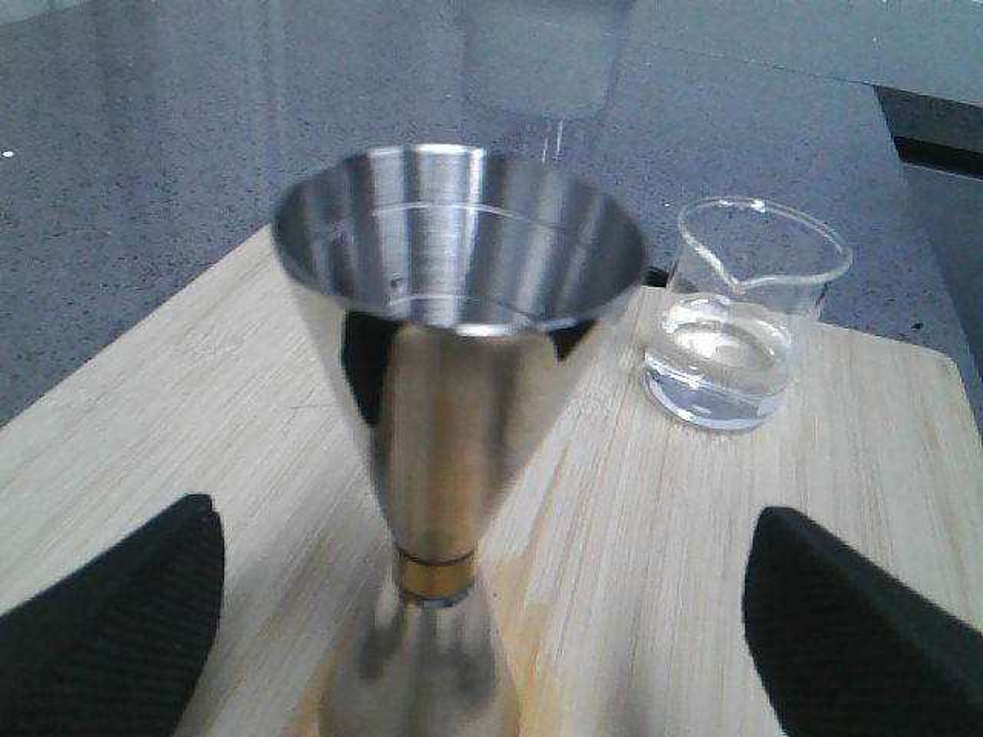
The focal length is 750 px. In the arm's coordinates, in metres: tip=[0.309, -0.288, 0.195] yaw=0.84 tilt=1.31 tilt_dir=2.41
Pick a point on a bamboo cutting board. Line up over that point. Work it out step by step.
Bamboo cutting board: pixel (619, 538)
Spot straight below the gripper: (489, 553)
Offset right in the picture ≈ 0.040 m
Offset up in the picture ≈ 0.060 m
Picture right, in the arm's axes = (cos(yaw), sin(yaw)) = (cos(0.84), sin(0.84)) = (0.667, 0.745)
Picture up, in the arm's axes = (-sin(yaw), cos(yaw)) = (-0.745, 0.667)
Move = offset right × picture right + offset up × picture up = 0.040 × (0.667, 0.745) + 0.060 × (-0.745, 0.667) = (-0.018, 0.070) m
Target = tip + move = (0.309, -0.288) + (-0.018, 0.070) = (0.291, -0.218) m
Length of the move = √((-0.018)² + 0.070²) = 0.072 m
Lined up to begin with (within 0.02 m)? 0.072 ≥ 0.02, so no
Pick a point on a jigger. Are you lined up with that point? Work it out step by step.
Jigger: pixel (463, 275)
Spot straight below the gripper: (489, 553)
Offset right in the picture ≈ -0.007 m
Offset up in the picture ≈ 0.027 m
Picture right, in the arm's axes = (cos(yaw), sin(yaw)) = (cos(0.84), sin(0.84)) = (0.667, 0.745)
Picture up, in the arm's axes = (-sin(yaw), cos(yaw)) = (-0.745, 0.667)
Move = offset right × picture right + offset up × picture up = -0.007 × (0.667, 0.745) + 0.027 × (-0.745, 0.667) = (-0.025, 0.013) m
Target = tip + move = (0.309, -0.288) + (-0.025, 0.013) = (0.284, -0.275) m
Length of the move = √((-0.025)² + 0.013²) = 0.028 m
Lined up (within 0.02 m)? 0.028 ≥ 0.02, so no
